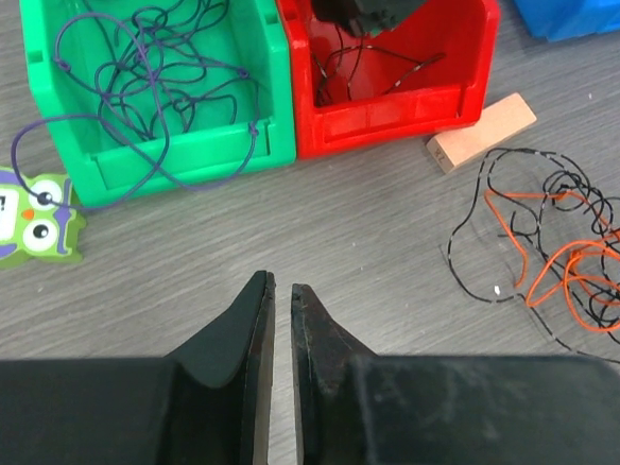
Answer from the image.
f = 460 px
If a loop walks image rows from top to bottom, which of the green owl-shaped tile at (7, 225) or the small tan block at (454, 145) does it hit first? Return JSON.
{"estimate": "the small tan block"}

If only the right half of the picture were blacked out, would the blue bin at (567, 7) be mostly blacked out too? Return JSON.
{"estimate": "yes"}

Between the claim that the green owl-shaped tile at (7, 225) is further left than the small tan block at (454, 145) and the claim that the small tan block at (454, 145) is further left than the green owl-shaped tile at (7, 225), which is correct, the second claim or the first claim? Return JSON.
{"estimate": "the first claim"}

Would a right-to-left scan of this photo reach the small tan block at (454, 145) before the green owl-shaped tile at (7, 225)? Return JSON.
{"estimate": "yes"}

